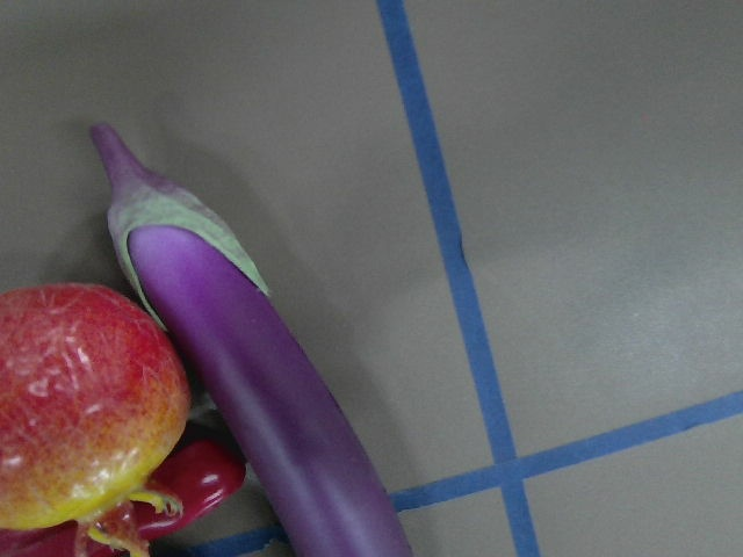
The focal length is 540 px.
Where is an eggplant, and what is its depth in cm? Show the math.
Position in the image: (255, 383)
Opposite edges: (199, 374), (284, 322)
Size in pixels = sqrt((284 - 199)^2 + (374 - 322)^2) = 100 px
True size ≈ 3.4 cm
Distance = focal length * true size / size in pixels = 540 * 3.4 / 100 = 18.4 cm
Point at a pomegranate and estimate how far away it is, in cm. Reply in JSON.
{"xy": [80, 406], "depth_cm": 14.6}
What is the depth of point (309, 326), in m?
0.216
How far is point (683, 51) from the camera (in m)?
0.212
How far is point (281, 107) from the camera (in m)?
0.206
